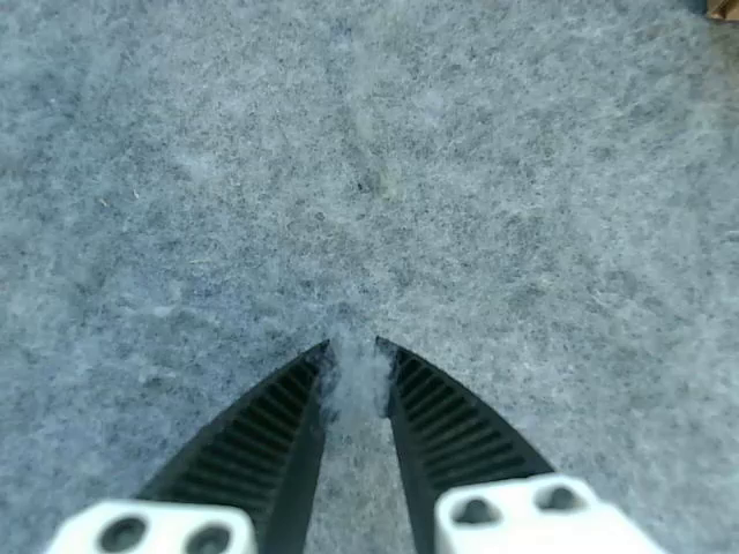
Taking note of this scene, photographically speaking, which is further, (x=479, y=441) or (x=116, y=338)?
(x=116, y=338)

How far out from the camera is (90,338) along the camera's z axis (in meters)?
0.14

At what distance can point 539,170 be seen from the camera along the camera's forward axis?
0.14 m

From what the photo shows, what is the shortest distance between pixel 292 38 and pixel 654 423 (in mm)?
141

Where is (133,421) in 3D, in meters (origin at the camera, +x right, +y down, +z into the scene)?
(-0.062, 0.038, 0.138)

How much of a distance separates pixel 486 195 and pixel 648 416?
6.9 centimetres

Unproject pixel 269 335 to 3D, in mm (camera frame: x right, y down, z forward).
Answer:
(-27, 16, 139)

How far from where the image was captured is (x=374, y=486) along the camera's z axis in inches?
5.25

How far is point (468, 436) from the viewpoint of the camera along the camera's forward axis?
9.6cm

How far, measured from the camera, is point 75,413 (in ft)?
0.46

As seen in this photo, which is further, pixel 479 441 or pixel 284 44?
pixel 284 44

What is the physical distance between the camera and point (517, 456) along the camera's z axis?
88 millimetres

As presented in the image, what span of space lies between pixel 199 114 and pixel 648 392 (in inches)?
5.56

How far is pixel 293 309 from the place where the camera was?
0.459ft

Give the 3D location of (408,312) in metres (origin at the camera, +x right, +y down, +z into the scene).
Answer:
(0.010, 0.009, 0.138)

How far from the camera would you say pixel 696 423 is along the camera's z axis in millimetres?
131

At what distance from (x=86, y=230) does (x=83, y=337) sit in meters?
0.03

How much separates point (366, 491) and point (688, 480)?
0.262 ft

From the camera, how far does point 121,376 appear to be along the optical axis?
14.0 centimetres

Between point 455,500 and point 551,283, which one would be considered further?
point 551,283

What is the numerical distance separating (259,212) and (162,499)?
0.271 feet
